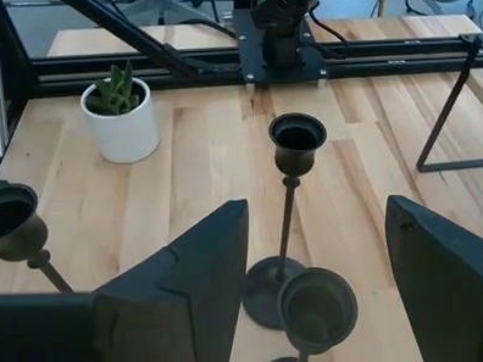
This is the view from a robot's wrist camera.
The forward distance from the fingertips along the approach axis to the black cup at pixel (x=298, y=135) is 128 mm.
